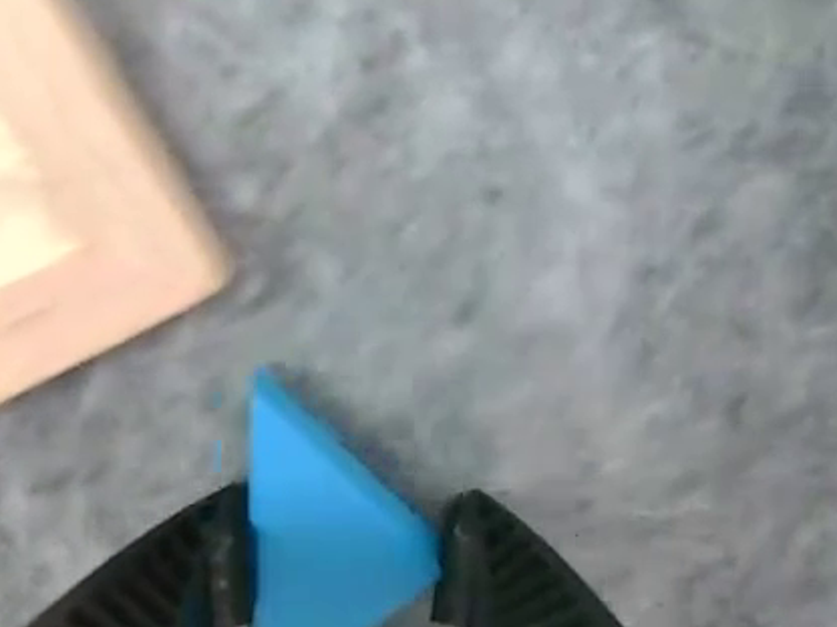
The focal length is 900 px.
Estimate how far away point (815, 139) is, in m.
0.10
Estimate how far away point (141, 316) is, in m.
0.10
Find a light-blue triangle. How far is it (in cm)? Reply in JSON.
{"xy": [314, 533], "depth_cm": 11.0}
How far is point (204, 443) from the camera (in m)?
0.12
